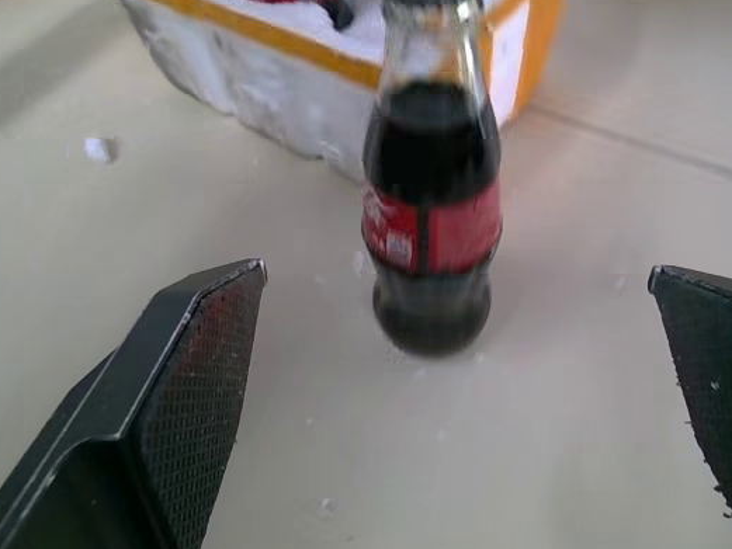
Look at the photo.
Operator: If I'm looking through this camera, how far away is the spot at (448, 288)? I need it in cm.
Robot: 21.4 cm.
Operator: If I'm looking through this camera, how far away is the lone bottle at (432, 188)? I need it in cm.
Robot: 18.0 cm.
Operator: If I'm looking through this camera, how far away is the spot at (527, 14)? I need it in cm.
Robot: 28.1 cm.
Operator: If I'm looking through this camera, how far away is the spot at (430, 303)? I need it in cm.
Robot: 22.4 cm.
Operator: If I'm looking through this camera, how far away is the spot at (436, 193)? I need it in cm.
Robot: 18.1 cm.
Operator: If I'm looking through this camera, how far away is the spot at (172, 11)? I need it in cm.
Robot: 30.3 cm.
